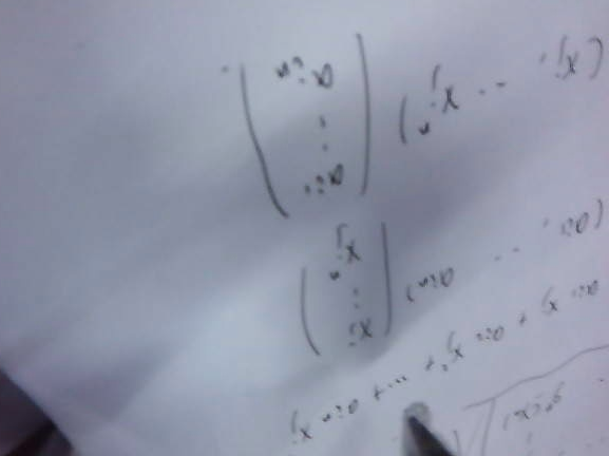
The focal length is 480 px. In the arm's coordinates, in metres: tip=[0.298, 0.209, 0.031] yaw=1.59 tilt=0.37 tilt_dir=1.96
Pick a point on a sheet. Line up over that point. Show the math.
Sheet: at (146, 194)
Spot straight below the gripper: (221, 386)
Error right in the image ≈ -0.012 m
Error up in the image ≈ 0.046 m
Image right, in the arm's axes = (cos(yaw), sin(yaw)) = (cos(1.59), sin(1.59)) = (-0.019, 1.000)
Image up, in the arm's axes = (-sin(yaw), cos(yaw)) = (-1.000, -0.019)
Move = error right × image right + error up × image up = -0.012 × (-0.019, 1.000) + 0.046 × (-1.000, -0.019) = (-0.046, -0.013) m
Goal = tip + move = (0.298, 0.209) + (-0.046, -0.013) = (0.252, 0.196) m
Distance to move = √((-0.046)² + (-0.013)²) = 0.048 m
Lined up already (within 0.02 m)? 0.048 ≥ 0.02, so no
